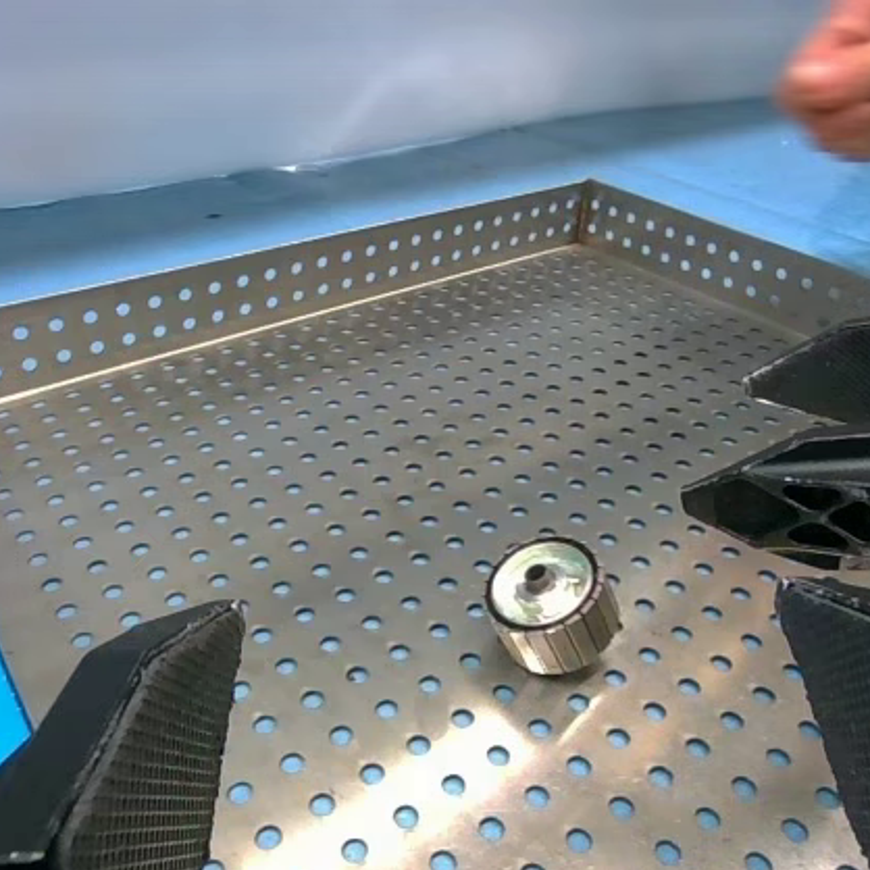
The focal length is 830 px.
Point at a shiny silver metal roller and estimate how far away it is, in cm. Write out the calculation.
Position in the image: (552, 604)
Edges: (523, 546), (583, 667)
Size in the image = sqrt((583 - 523)^2 + (667 - 546)^2) = 135 px
True size ≈ 4.3 cm
Distance from the camera = focal length * true size / size in the image = 830 * 4.3 / 135 = 26.4 cm
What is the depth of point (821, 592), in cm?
9.8
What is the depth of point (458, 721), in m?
0.245
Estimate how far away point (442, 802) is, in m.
0.222
